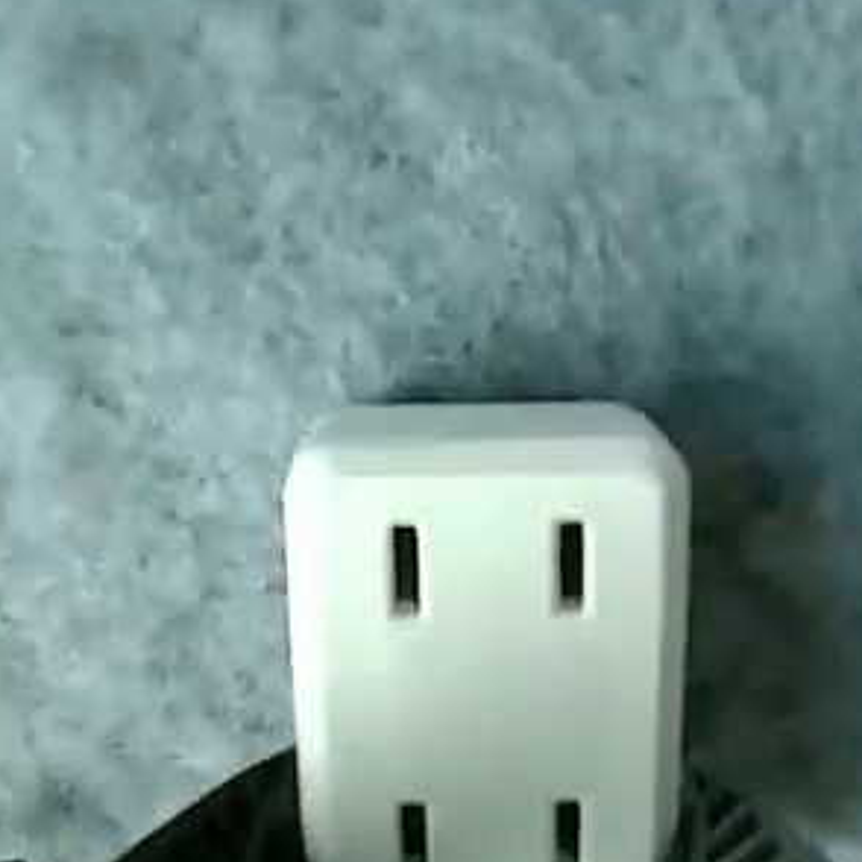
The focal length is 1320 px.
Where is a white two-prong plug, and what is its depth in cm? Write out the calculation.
Location: (482, 552)
Endpoints: (297, 732), (678, 732)
Size in pixels = 678 - 297 = 381 px
Actual size ≈ 3.0 cm
Depth = focal length × actual size / size in pixels = 1320 × 3.0 / 381 = 10.4 cm
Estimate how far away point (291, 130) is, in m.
0.101
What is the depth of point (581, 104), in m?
0.098
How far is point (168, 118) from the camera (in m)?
0.102
